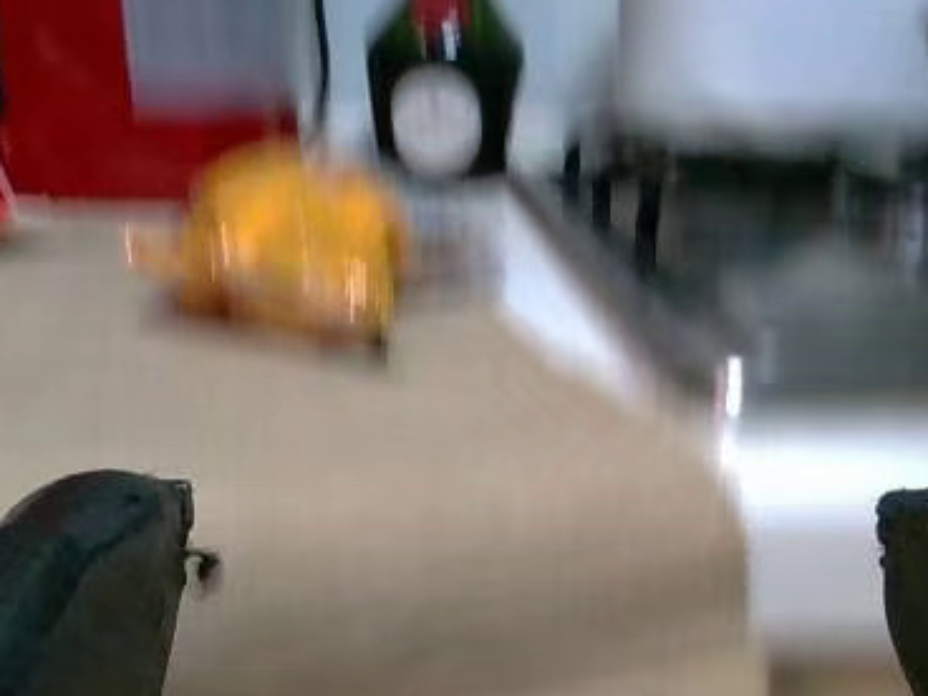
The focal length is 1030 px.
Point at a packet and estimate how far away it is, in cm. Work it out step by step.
Position in the image: (273, 235)
Edge pixels: (184, 215), (404, 260)
Size in pixels = sqrt((404 - 184)^2 + (260 - 215)^2) = 225 px
Real size ≈ 6.9 cm
Depth = focal length * real size / size in pixels = 1030 * 6.9 / 225 = 31.6 cm
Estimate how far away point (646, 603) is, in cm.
22.4
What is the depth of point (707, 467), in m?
0.24
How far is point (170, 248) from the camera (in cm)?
30.9
